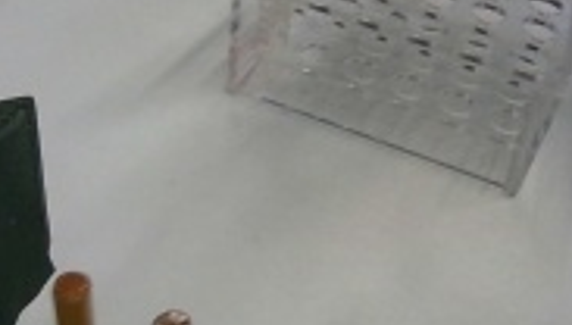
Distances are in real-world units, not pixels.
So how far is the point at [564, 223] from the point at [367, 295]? ~10.6 cm
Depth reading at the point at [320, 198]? ~31.1 cm
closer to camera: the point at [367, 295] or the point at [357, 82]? the point at [367, 295]
